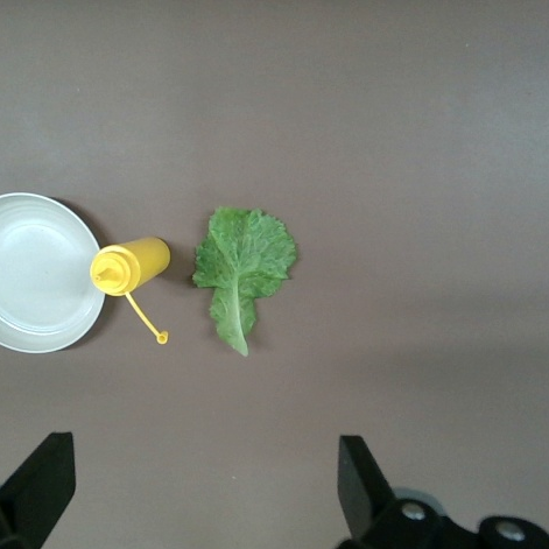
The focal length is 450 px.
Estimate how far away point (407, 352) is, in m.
0.55
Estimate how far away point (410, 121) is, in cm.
50.6
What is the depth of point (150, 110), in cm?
52.5
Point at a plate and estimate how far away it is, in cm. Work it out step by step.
Pixel: (23, 251)
Edge pixels: (16, 194), (35, 352)
Apparent size = √((35 - 16)² + (352 - 194)²) = 159 px
Actual size ≈ 19.7 cm
Depth = focal length × actual size / apparent size = 450 × 19.7 / 159 = 55.8 cm
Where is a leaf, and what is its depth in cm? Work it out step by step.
Pixel: (246, 253)
Edge pixels: (212, 317), (266, 214)
Apparent size = √((266 - 212)² + (317 - 214)²) = 116 px
Actual size ≈ 13.8 cm
Depth = focal length × actual size / apparent size = 450 × 13.8 / 116 = 53.5 cm
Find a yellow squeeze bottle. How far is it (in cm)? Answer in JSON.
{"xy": [122, 267], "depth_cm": 40.5}
